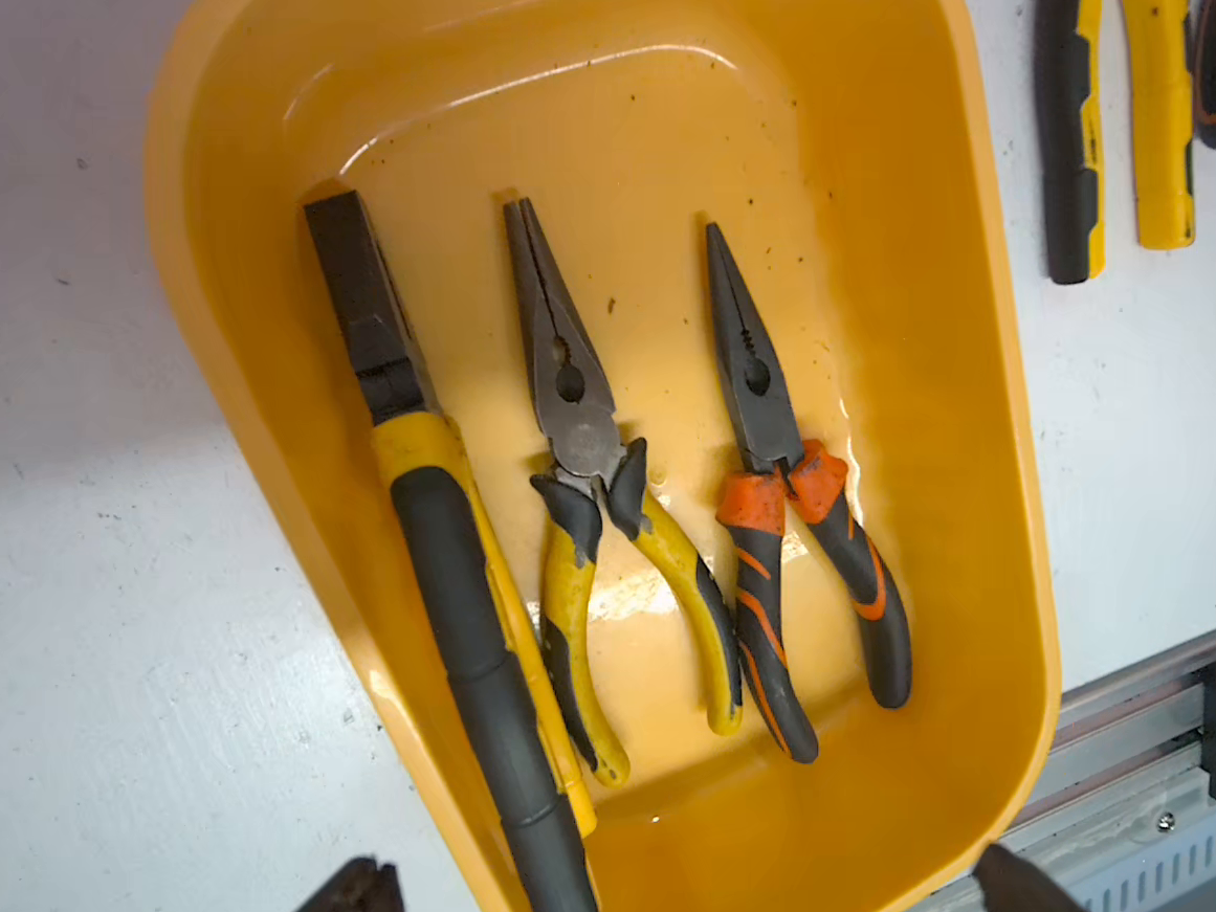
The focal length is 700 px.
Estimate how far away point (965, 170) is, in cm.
16.3
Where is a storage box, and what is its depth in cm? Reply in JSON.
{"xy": [653, 103], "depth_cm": 19.1}
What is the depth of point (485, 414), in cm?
19.6
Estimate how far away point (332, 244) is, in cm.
16.3
